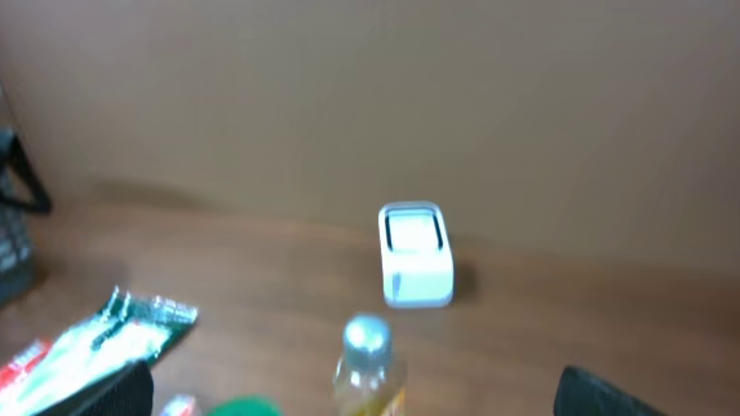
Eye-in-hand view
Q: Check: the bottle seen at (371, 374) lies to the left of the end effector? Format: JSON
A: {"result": false}
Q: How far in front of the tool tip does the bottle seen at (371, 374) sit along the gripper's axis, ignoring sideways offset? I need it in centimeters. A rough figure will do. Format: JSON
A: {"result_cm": 13}
